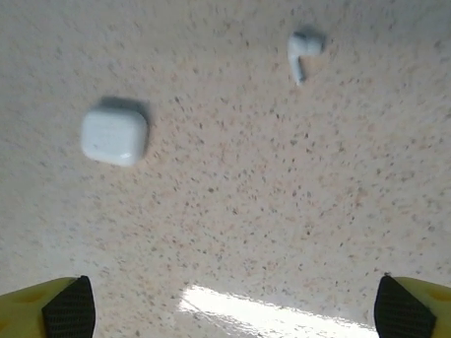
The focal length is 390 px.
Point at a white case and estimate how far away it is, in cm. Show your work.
Location: (115, 135)
Edge pixels: (113, 163), (115, 107)
Size in the image = sqrt((115 - 113)^2 + (163 - 107)^2) = 56 px
True size ≈ 4.4 cm
Distance from the camera = focal length * true size / size in the image = 390 * 4.4 / 56 = 30.6 cm
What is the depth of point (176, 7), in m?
0.299
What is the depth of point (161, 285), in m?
0.303
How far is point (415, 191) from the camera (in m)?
0.230
